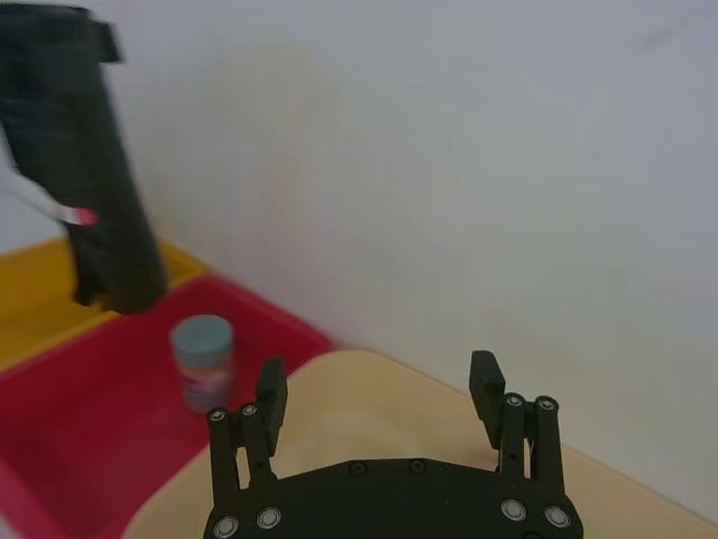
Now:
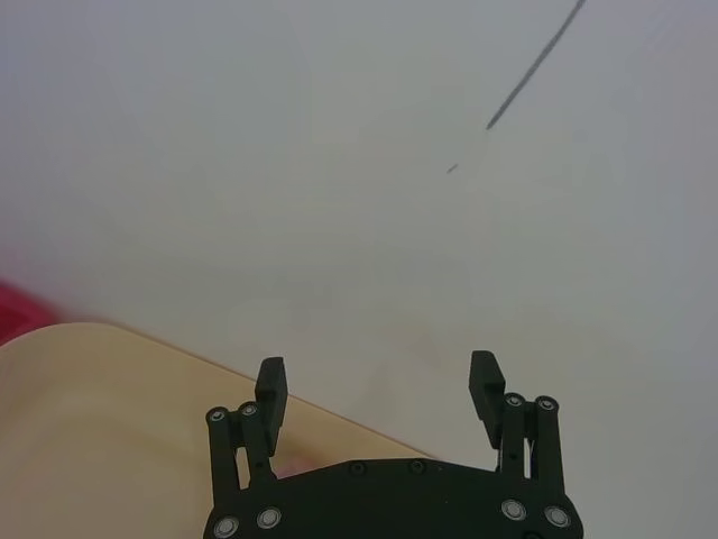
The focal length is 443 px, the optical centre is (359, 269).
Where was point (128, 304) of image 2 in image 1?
[394, 339]
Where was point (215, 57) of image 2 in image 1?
[503, 133]
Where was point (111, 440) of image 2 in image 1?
[373, 456]
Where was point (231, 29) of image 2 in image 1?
[519, 110]
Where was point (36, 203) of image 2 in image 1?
[337, 256]
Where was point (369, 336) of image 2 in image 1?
[632, 374]
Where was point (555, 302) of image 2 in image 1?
out of view
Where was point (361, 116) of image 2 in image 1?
[635, 165]
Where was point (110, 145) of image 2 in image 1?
[404, 207]
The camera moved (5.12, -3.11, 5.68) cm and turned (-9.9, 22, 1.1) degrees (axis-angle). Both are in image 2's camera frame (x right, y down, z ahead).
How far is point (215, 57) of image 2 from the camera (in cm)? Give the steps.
Same point in image 1: (503, 133)
Lens distortion: small
With the camera's turn undone = (503, 133) rotated by (9.9, -22, -1.1) degrees = (328, 51)
Shift in x = 328 - 215 = 113 px
Pixels from centre = 328 - 359 = -31 px
Depth = (focal length * move right - pixels from centre * move ahead) / shift = (443 * 5.12 - (-31) * 5.68) / 113 = (2268.16 - (-176.08)) / 113 = 2444.24 / 113 = 21.6 cm
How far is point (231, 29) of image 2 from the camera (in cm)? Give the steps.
Same point in image 1: (519, 110)
Lens distortion: small
With the camera's turn undone = (519, 110) rotated by (9.9, -22, -1.1) degrees = (344, 28)
Shift in x = 344 - 231 = 113 px
Pixels from centre = 344 - 359 = -15 px
Depth = (focal length * move right - pixels from centre * move ahead) / shift = (443 * 5.12 - (-15) * 5.68) / 113 = (2268.16 - (-85.2)) / 113 = 2353.36 / 113 = 20.8 cm
